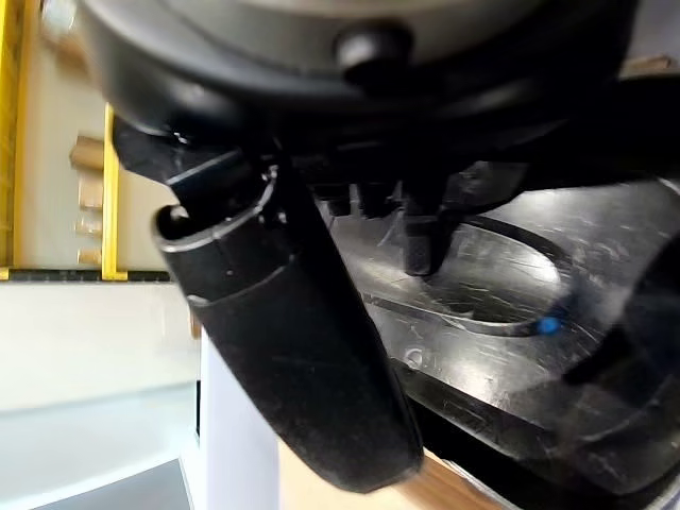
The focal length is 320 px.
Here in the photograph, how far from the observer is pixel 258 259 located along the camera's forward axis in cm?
5.6

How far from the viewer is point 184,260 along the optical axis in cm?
5.5

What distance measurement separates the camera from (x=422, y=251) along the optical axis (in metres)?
0.12

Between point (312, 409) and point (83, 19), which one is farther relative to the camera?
point (312, 409)

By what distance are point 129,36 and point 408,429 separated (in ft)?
0.30

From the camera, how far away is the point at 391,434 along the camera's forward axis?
0.08 m

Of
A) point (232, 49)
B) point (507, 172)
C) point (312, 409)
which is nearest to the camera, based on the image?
point (232, 49)

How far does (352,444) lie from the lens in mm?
78

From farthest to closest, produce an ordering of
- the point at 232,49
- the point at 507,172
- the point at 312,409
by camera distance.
the point at 507,172 > the point at 312,409 > the point at 232,49

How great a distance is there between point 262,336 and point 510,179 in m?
0.13

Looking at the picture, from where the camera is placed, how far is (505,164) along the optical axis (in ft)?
0.45

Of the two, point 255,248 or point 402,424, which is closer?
point 255,248

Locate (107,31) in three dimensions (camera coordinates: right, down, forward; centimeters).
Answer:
(-3.2, -3.1, 4.3)

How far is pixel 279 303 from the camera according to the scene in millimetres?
60

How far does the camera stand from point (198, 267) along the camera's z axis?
2.20 inches

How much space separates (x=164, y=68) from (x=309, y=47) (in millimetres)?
21

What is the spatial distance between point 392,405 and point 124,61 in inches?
3.17

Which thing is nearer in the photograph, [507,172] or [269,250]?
[269,250]

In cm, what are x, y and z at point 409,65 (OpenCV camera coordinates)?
(1.0, -3.0, 4.8)

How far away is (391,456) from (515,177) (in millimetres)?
120

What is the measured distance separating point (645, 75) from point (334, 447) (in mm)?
156

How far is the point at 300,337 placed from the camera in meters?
0.06

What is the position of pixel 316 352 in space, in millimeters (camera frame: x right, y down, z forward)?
(-5, 18, 66)
